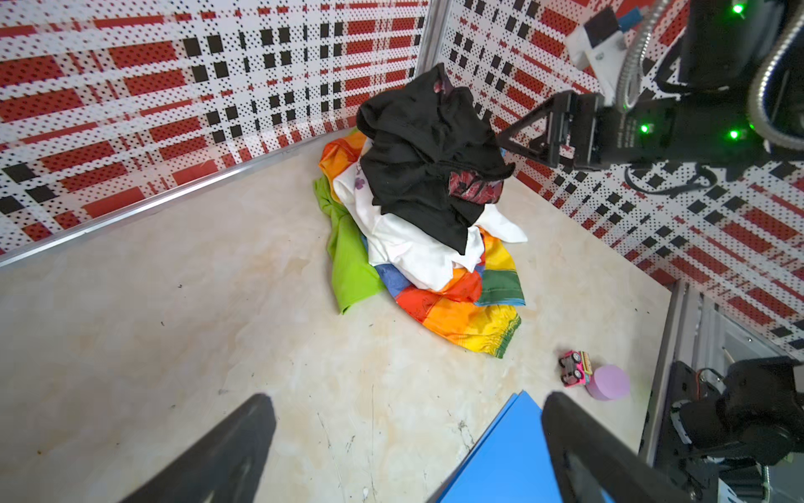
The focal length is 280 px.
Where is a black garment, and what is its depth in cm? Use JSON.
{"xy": [431, 137], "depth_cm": 33.5}
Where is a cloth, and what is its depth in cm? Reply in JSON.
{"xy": [356, 278], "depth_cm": 40.1}
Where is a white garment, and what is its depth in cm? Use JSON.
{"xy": [403, 247], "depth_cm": 38.9}
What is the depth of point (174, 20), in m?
0.357
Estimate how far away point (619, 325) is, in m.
0.488
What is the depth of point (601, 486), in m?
0.067
